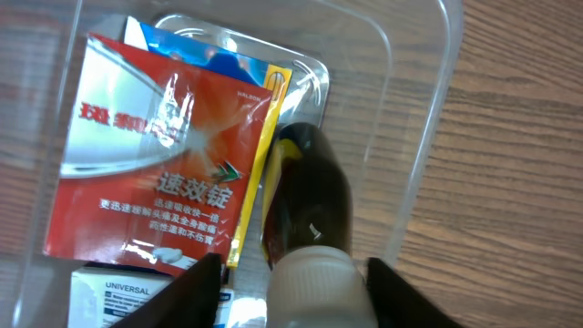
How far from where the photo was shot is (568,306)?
10.23 inches

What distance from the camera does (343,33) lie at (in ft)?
0.625

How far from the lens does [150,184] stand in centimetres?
11.8

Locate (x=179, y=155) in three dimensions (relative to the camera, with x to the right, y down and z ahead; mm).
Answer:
(-45, -4, 119)

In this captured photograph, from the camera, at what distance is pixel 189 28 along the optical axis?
172 mm

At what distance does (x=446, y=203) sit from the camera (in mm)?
223

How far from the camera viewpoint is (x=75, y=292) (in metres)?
0.143

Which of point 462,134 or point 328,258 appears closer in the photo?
point 328,258

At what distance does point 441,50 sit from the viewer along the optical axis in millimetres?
204

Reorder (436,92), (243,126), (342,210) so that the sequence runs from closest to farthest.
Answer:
(342,210)
(243,126)
(436,92)

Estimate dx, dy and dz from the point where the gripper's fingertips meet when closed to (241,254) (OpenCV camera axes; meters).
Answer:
(-0.033, 0.026, 0.103)

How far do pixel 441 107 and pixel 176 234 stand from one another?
19.1 cm

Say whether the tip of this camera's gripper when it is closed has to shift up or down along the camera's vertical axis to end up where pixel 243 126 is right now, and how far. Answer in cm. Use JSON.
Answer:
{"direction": "up", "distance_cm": 5.0}

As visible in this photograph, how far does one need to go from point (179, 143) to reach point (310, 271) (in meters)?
0.075

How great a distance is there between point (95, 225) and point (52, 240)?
1.7 cm

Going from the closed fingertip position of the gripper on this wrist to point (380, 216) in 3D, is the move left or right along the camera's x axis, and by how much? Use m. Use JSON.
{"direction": "right", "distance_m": 0.065}

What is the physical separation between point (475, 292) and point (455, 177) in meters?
0.101

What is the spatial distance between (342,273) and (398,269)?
0.169 metres

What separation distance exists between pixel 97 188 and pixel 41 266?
0.367ft

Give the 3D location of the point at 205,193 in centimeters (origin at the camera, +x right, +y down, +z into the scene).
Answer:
(-3.6, 1.2, 12.3)

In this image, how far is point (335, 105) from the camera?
0.645 ft

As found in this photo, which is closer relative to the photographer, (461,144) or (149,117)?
(149,117)

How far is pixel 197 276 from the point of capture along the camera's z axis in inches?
2.98

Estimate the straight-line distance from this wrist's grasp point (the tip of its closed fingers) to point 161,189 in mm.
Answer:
62

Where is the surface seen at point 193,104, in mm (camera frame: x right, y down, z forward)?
(-39, -24, 118)

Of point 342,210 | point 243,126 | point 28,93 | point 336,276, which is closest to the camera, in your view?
point 336,276

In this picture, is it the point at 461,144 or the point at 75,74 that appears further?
the point at 461,144
